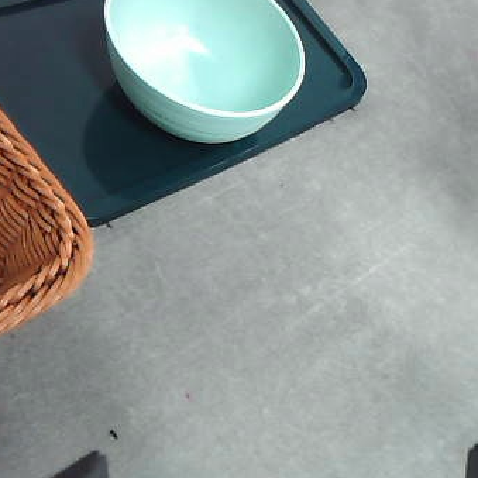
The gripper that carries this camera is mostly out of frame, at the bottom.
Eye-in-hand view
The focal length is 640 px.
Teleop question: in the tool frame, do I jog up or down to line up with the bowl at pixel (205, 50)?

up

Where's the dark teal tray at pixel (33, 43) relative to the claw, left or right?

left

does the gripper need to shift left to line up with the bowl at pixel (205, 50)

yes

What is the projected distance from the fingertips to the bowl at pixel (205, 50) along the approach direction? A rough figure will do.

about 15 in

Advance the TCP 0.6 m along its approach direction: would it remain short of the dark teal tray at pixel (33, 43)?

no

